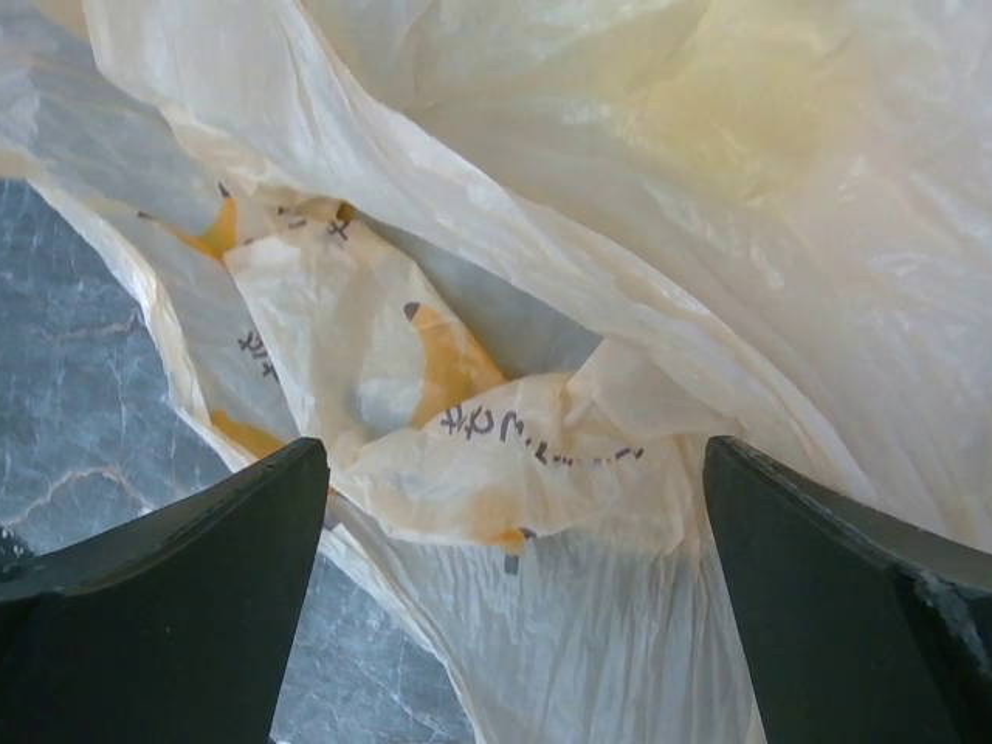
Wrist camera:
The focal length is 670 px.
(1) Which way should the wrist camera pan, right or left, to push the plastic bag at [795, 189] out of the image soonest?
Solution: Left.
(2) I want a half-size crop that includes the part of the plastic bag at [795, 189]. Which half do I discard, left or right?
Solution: Left.
